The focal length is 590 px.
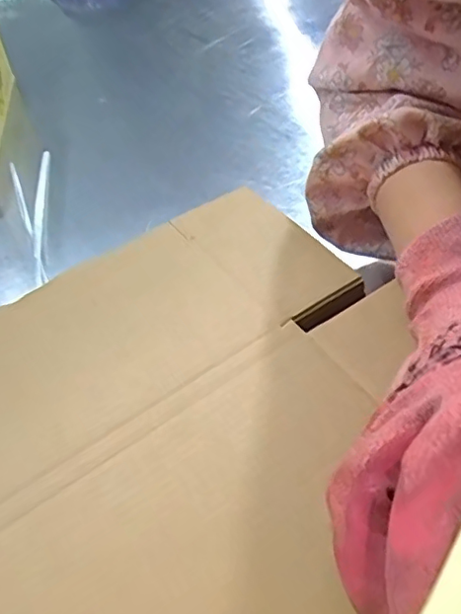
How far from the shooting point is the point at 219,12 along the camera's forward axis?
81.4 centimetres

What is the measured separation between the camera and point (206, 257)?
0.331 meters

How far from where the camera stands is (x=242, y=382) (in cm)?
27.2

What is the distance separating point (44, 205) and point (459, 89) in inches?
14.49

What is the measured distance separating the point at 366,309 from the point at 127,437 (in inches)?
5.08

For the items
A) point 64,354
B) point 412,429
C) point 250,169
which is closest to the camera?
point 412,429

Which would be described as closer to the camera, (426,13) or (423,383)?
(423,383)

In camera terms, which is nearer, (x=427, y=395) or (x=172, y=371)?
(x=427, y=395)

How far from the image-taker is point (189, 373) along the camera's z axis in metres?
0.279

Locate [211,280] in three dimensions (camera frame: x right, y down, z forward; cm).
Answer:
(-1.0, -1.4, 31.9)

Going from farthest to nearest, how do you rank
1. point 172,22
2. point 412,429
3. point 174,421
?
1. point 172,22
2. point 174,421
3. point 412,429

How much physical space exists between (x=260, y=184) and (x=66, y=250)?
18.4 cm

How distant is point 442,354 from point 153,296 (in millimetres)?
163

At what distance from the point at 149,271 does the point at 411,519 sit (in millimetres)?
212

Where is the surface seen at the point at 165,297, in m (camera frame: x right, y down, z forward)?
(-0.035, -0.005, 0.317)

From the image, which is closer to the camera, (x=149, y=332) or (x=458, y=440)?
(x=458, y=440)

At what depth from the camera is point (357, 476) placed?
0.182 metres

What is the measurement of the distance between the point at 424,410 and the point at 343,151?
164 millimetres

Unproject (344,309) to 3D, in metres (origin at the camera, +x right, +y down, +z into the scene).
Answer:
(0.057, 0.001, 0.295)

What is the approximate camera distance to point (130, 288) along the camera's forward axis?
0.323m

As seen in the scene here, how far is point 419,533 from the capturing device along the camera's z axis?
0.151 metres

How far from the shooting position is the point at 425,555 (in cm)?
14.7

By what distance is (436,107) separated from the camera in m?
0.287
